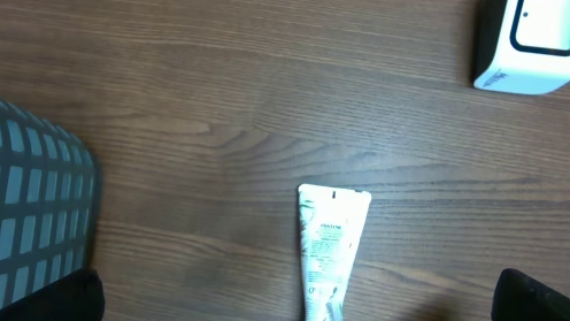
Question: For this image, determine the depth of the surface at (384, 254).
[A] 40.5 cm
[B] 62.1 cm
[C] 95.0 cm
Answer: A

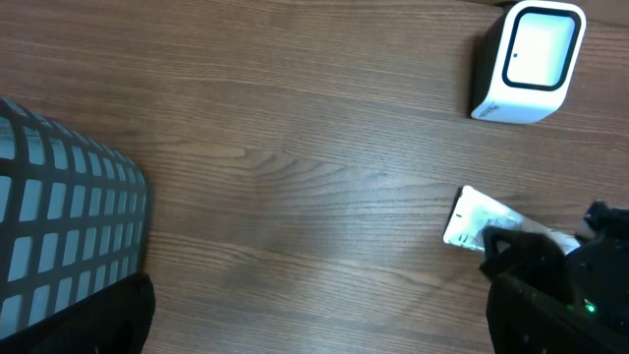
Question: For this image, determine the depth of the surface at (381, 149).
[A] 42.0 cm
[B] 138.4 cm
[C] 76.2 cm
Answer: A

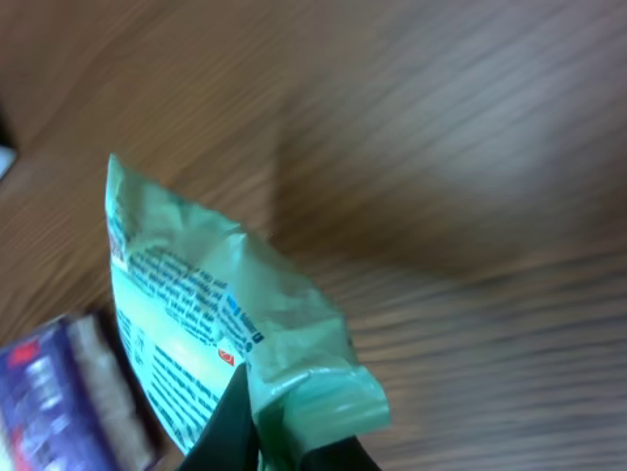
Question: For this image, determine the depth of the surface at (131, 66).
[A] 16.1 cm
[B] 9.8 cm
[C] 26.6 cm
Answer: C

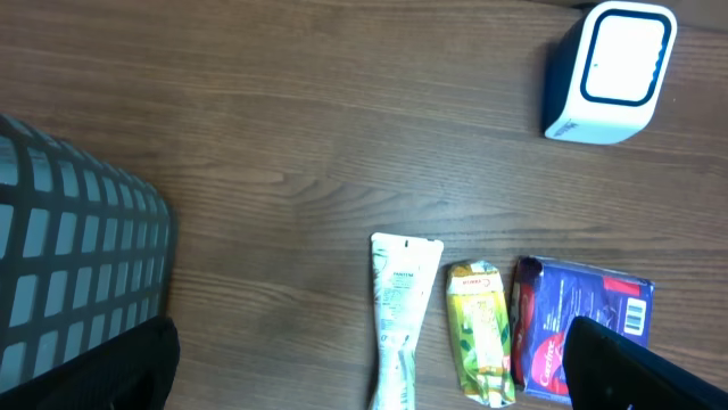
Question: For this image, determine the depth of the surface at (472, 246).
[A] 8.7 cm
[B] 89.9 cm
[C] 19.0 cm
[D] 41.3 cm
Answer: D

